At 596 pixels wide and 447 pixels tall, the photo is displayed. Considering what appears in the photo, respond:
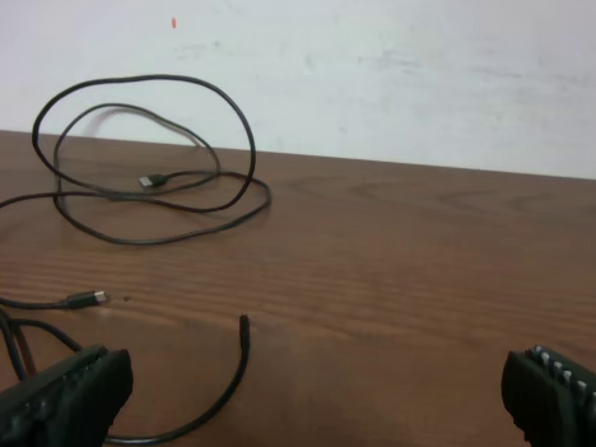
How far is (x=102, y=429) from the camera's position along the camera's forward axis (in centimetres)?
8.6

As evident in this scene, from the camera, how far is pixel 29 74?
590mm

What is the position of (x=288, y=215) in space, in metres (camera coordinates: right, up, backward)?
(-0.010, 0.009, -0.470)

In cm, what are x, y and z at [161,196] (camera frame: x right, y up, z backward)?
(-15.9, 3.1, -49.1)

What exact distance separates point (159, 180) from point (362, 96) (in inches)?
11.35

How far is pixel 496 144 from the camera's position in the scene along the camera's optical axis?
58.3 centimetres

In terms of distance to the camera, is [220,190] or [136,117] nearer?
[220,190]

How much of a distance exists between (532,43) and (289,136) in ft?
1.127

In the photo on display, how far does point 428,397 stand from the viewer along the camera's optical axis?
0.907 ft

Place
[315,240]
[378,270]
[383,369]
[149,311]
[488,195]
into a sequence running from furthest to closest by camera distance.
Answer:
[488,195], [315,240], [378,270], [149,311], [383,369]

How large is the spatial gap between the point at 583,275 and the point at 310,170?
0.346 metres

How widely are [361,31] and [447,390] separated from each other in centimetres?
43.6

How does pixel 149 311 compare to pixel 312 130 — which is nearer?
pixel 149 311

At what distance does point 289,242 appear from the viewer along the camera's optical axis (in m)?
0.426

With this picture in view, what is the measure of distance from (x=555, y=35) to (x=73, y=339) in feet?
2.044

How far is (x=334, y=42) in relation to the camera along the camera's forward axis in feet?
1.749

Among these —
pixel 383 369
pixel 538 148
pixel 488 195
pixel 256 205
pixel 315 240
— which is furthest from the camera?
pixel 538 148

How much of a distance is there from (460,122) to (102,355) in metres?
0.580

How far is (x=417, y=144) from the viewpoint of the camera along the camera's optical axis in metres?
0.592

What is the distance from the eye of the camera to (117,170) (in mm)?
542

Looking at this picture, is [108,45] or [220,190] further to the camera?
[108,45]

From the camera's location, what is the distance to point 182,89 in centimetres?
58.1

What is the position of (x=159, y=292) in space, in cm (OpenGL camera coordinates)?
(-11.6, -5.8, -35.5)
